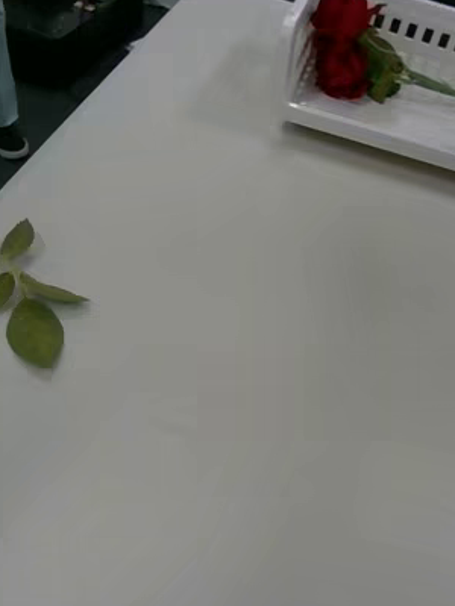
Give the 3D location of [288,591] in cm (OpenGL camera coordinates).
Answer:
(4.0, -19.2, -38.0)

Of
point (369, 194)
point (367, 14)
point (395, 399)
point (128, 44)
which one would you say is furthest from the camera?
point (128, 44)

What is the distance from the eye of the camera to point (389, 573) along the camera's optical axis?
395mm

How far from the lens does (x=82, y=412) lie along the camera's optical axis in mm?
453

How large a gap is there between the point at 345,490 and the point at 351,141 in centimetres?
49.3

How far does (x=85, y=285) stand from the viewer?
542 mm

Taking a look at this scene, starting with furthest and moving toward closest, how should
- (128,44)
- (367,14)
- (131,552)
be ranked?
(128,44) > (367,14) > (131,552)

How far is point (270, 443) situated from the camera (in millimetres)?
455

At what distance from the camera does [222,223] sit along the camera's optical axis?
2.055ft

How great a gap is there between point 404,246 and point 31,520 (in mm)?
459

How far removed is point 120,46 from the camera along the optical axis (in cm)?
240.6

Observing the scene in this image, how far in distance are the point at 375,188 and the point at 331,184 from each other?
5.4cm

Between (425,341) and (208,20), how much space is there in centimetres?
66.1

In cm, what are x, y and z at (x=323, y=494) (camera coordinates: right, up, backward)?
(7.1, -14.3, -43.0)

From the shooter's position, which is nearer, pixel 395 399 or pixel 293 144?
pixel 395 399

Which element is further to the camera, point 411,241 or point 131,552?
point 411,241

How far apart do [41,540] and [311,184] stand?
48.2 cm

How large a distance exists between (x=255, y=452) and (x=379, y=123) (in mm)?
538

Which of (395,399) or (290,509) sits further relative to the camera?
(395,399)

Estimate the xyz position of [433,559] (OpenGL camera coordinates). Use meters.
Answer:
(0.147, -0.185, -0.406)

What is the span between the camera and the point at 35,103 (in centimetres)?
211.9

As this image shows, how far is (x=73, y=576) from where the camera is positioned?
37.1cm

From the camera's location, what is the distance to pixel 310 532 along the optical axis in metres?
0.41
